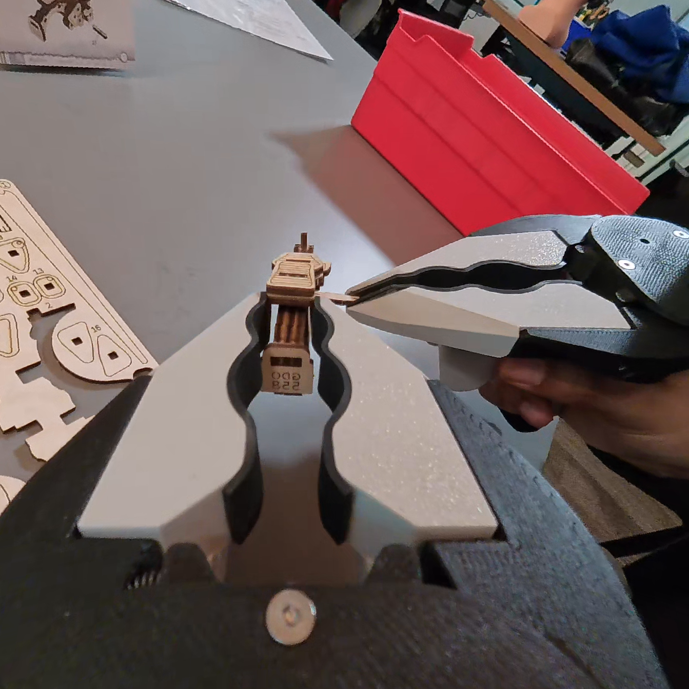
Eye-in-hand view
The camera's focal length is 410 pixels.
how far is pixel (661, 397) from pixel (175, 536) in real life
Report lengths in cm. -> approx. 21.2 cm
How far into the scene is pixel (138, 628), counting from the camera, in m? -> approx. 0.047 m
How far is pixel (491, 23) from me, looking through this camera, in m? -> approx. 4.488 m
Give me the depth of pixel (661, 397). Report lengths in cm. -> approx. 19.8 cm
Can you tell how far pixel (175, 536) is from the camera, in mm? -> approx. 61 mm
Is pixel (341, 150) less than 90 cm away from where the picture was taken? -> yes
